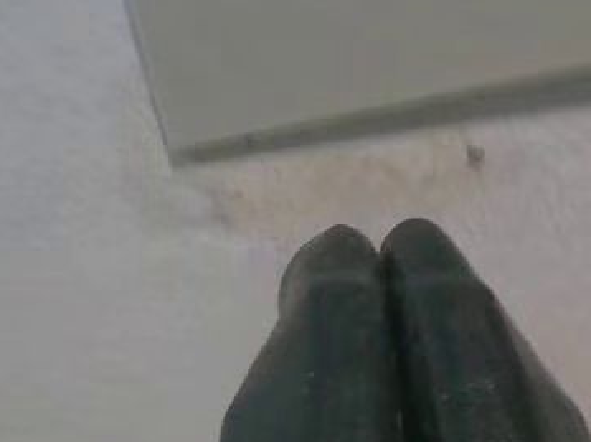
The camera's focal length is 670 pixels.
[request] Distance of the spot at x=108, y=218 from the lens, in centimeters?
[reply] 20
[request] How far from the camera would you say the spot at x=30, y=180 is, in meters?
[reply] 0.20
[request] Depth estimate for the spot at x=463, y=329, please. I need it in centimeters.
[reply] 7
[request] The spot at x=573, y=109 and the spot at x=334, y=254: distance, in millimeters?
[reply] 101
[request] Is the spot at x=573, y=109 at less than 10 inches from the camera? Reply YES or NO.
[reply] YES
